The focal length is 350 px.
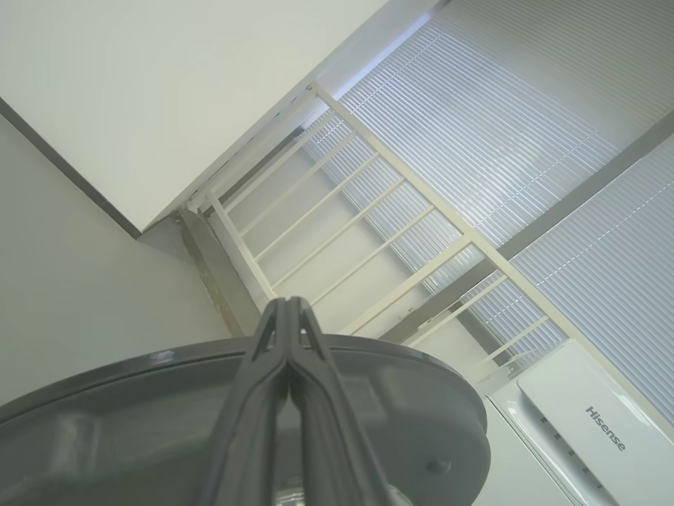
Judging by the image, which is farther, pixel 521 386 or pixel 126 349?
pixel 126 349

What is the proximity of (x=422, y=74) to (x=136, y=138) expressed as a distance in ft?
3.841

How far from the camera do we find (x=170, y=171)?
108.7 centimetres

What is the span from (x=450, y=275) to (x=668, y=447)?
0.855 metres

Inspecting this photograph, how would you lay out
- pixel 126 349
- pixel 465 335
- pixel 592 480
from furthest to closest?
1. pixel 465 335
2. pixel 126 349
3. pixel 592 480

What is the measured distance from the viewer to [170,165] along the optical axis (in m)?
1.081

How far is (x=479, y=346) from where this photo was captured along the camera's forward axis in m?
1.144

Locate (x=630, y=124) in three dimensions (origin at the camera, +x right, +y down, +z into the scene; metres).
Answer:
(1.015, -0.448, 1.252)

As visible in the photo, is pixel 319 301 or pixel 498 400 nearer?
pixel 498 400

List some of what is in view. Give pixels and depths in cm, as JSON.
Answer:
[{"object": "white Hisense appliance", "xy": [599, 429], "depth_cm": 39.1}, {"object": "white railing", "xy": [407, 230], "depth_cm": 126.7}]

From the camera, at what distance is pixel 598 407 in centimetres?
39.7

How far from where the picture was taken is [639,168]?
122.9cm

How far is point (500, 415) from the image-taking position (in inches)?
17.15

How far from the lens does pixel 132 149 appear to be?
105.2 cm

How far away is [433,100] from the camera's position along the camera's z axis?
144.6 centimetres

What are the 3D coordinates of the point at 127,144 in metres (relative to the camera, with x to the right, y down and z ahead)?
(-0.694, -0.360, 1.045)

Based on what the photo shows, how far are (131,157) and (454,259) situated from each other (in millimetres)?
1147

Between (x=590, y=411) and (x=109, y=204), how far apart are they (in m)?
1.313
